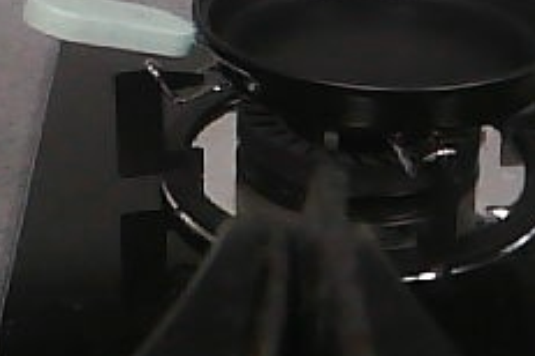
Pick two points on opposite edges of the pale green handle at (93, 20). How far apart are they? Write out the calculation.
Real span ≈ 6.3 cm
Edges: (24, 9), (193, 37)
Apparent span = √((193 − 24)² + (37 − 9)²) = 171 px
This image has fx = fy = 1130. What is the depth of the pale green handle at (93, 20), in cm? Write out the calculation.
Depth = focal length × real span ÷ apparent span = 1130 × 6.3 ÷ 171 = 41.6 cm
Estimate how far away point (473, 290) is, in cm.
44.7
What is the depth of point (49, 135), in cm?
55.6
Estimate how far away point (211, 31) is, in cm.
45.7
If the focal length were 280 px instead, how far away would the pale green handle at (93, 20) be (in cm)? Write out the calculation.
Depth = focal length × real span ÷ apparent span = 280 × 6.3 ÷ 171 = 10.3 cm
